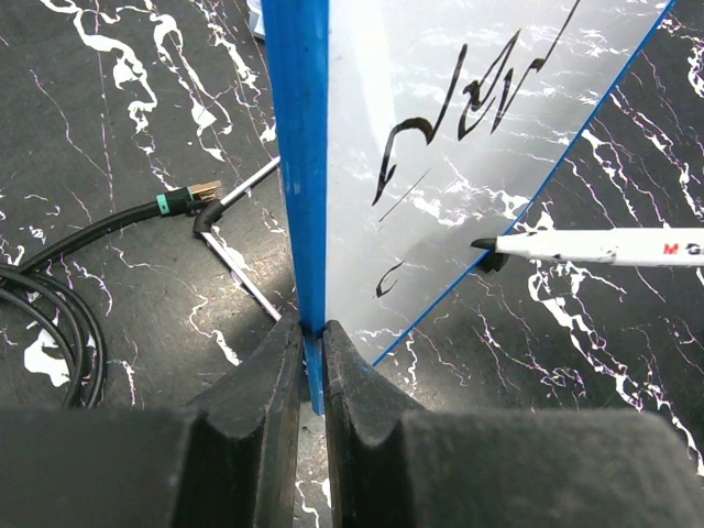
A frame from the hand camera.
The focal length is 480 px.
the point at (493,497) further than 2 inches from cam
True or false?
False
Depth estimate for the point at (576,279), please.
Roughly 15.4 inches from the viewpoint.
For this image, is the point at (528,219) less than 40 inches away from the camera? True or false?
True
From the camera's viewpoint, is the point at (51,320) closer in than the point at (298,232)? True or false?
False
